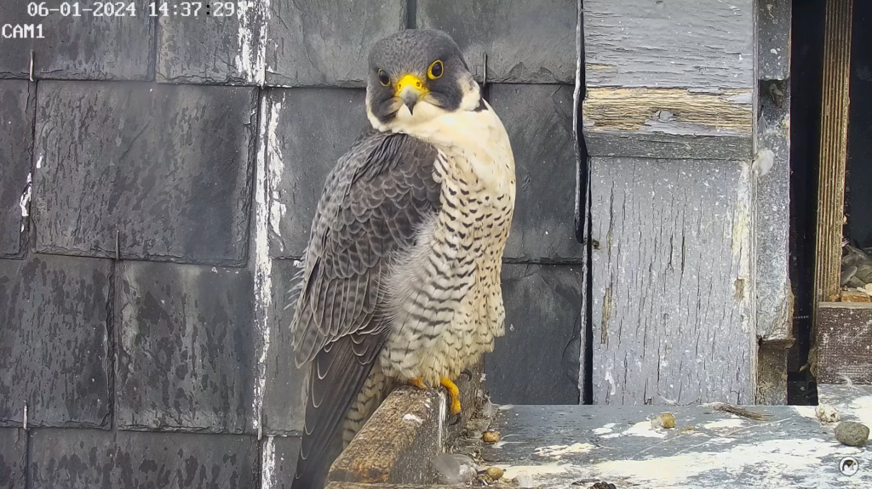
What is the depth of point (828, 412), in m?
2.236
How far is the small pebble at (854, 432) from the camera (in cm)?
206.2
